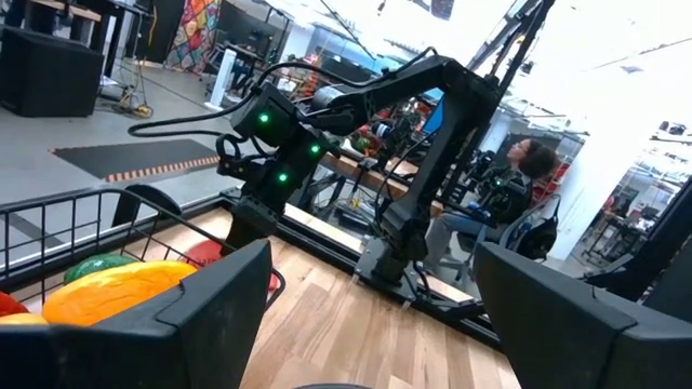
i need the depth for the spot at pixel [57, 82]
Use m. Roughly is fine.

around 2.8 meters

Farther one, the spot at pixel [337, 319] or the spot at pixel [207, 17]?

the spot at pixel [207, 17]

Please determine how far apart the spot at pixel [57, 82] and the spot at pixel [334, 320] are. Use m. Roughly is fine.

around 3.5 meters

